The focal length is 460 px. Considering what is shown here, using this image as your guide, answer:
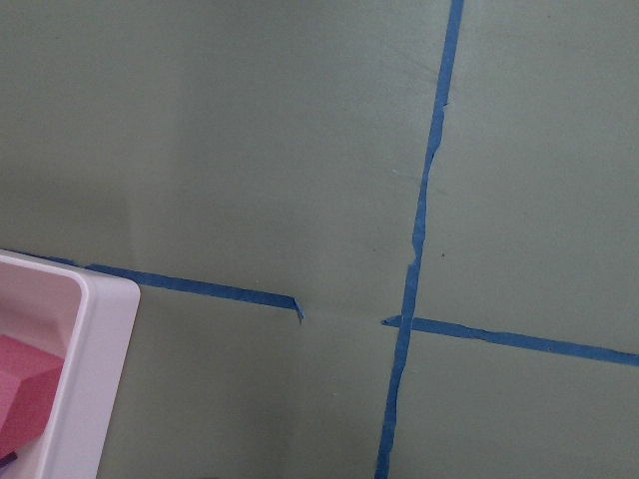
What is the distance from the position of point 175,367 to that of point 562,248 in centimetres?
32.3

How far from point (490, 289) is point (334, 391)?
0.148 meters

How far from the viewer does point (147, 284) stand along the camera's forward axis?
0.374m

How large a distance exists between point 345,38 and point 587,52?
199 millimetres

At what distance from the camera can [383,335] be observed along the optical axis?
36.6 cm

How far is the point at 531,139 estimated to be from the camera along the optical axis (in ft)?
1.227

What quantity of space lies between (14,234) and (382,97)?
1.061 ft

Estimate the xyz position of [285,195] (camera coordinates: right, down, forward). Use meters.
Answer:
(-0.029, -0.035, 0.376)

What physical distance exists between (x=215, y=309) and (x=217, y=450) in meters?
0.110

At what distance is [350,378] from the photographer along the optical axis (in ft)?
1.197

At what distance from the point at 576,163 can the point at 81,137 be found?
15.99 inches

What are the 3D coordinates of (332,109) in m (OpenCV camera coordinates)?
(0.010, -0.106, 0.380)

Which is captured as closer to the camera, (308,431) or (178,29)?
(308,431)

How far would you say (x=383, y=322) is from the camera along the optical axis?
36.7 cm

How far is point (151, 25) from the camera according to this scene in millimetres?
388

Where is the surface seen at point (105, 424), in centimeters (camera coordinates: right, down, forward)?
(-16.6, 14.4, 35.5)

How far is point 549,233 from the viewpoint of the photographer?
1.210 feet

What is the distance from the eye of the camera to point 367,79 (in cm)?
38.1

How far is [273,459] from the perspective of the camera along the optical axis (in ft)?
1.190

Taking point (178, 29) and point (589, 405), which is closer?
point (589, 405)
